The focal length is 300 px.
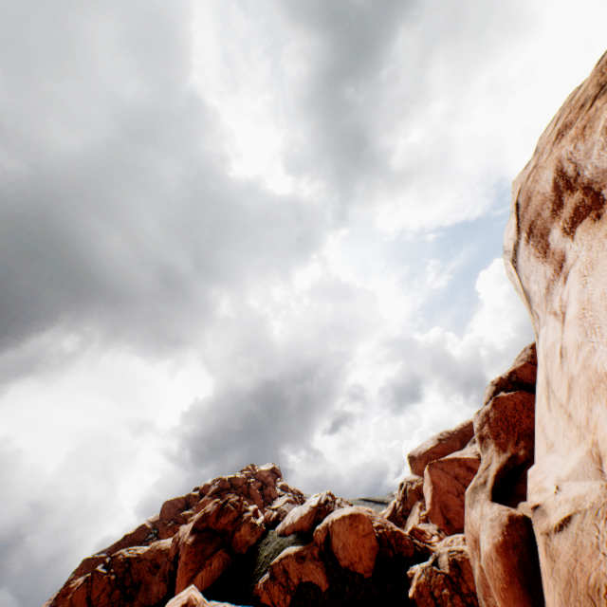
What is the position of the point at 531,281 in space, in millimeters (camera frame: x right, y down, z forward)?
(6330, -618, 8422)

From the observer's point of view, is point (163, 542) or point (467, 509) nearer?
point (467, 509)

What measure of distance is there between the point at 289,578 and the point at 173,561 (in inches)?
1100

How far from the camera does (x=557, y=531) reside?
195 inches

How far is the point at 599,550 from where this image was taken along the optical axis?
4164mm

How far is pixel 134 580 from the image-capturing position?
49.1 m

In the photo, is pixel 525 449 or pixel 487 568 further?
pixel 525 449

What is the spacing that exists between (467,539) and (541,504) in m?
8.14

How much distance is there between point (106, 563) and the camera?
52.2 metres

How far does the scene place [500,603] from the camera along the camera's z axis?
7.60 m

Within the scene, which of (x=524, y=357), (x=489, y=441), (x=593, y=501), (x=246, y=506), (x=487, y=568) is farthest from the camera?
(x=246, y=506)

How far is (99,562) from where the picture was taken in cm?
7619

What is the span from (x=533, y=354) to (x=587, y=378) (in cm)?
1366

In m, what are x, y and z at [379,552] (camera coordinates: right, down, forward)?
(7.20, 23.48, 28.62)

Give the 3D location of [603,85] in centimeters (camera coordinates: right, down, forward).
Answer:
(759, -550, 767)

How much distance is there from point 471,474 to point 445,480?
6021 millimetres

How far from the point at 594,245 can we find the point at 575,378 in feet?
8.88

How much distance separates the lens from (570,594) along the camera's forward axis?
4.38m

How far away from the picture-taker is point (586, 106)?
25.6ft

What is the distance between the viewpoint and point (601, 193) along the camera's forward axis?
21.3 feet

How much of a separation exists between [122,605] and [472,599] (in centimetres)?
5238

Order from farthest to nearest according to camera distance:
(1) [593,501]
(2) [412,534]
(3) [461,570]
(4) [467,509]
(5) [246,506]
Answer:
(5) [246,506] → (2) [412,534] → (3) [461,570] → (4) [467,509] → (1) [593,501]

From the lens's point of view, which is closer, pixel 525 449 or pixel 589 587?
pixel 589 587
